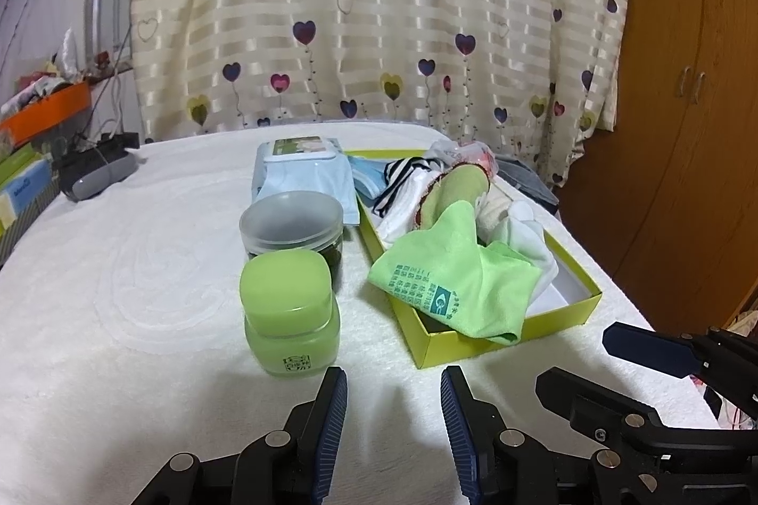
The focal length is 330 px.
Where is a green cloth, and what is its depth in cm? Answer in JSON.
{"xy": [473, 288], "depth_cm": 19.0}
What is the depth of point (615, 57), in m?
0.631
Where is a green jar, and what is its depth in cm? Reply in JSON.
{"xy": [284, 288], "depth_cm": 15.3}
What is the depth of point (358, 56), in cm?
62.3
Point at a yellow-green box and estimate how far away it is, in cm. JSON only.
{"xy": [438, 346], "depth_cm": 18.0}
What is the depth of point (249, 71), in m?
0.564
